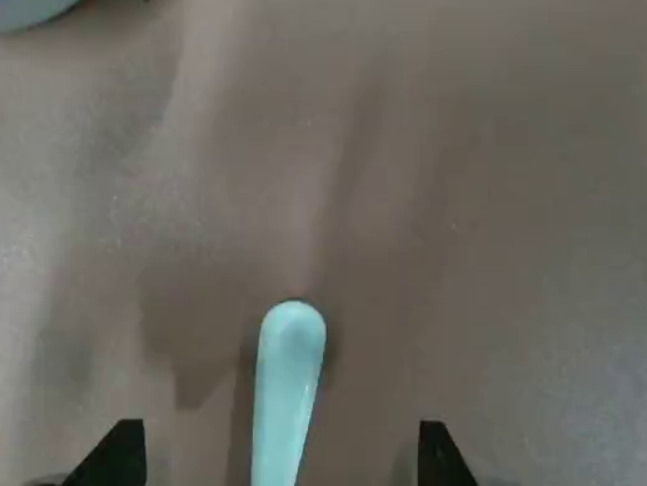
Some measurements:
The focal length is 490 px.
Question: Of pixel (110, 476) and pixel (36, 355), is the latter farther from the camera? Answer yes or no.
Answer: Yes.

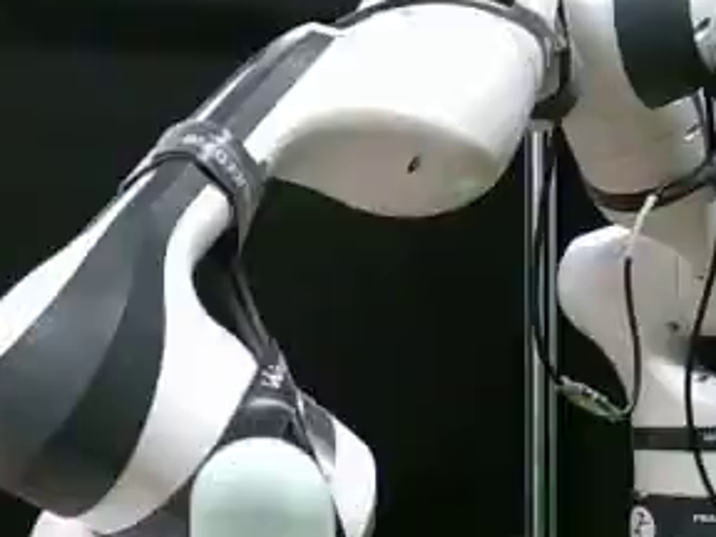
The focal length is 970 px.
Question: Of pixel (130, 26) and pixel (172, 451), is the latter farther from the camera? Answer yes or no.
Answer: No.

